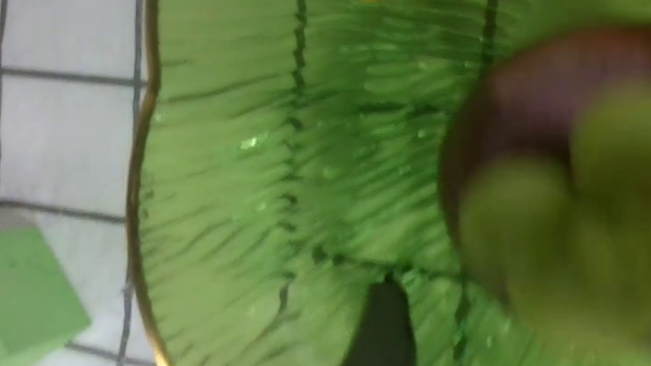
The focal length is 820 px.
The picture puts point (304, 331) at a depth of 8 inches.
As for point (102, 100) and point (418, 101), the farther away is point (102, 100).
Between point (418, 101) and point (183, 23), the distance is 2 inches.
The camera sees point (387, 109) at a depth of 8 inches.
